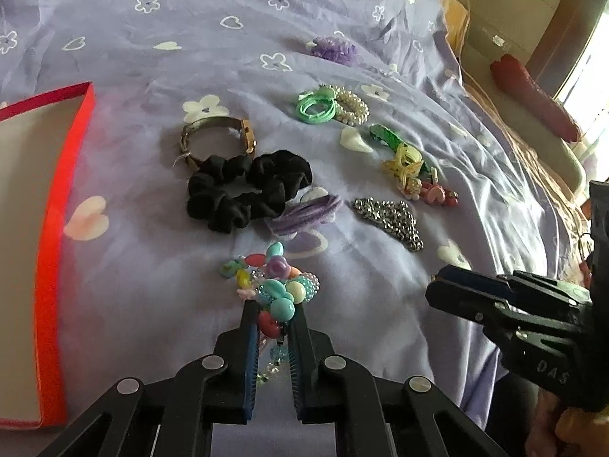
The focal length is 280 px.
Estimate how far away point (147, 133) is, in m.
0.209
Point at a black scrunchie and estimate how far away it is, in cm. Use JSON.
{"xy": [278, 174], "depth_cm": 17.9}
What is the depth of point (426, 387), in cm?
6.4
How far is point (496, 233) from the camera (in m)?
0.242
